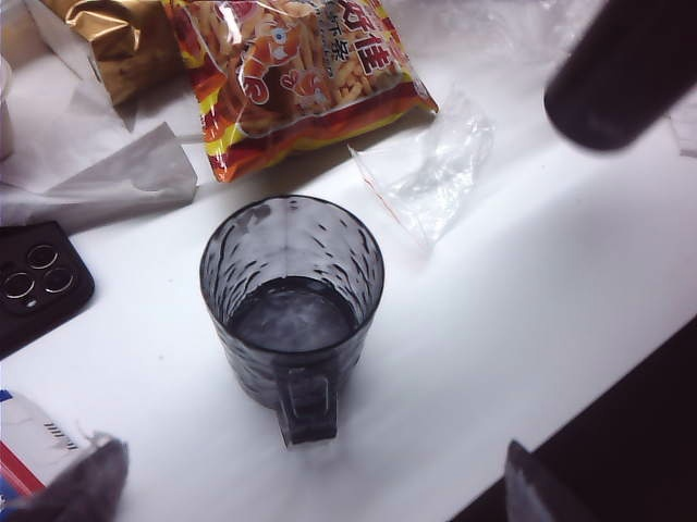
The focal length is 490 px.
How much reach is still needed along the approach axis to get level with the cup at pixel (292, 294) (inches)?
7.1 in
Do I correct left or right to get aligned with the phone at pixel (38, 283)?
left
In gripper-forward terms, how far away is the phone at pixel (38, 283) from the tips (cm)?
17.3 cm
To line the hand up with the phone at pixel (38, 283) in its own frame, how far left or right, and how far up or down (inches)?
6.8 in left, 2.6 in down
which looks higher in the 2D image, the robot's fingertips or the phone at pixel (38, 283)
the phone at pixel (38, 283)
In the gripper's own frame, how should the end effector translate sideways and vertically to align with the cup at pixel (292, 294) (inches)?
1.2 in left, 3.1 in down
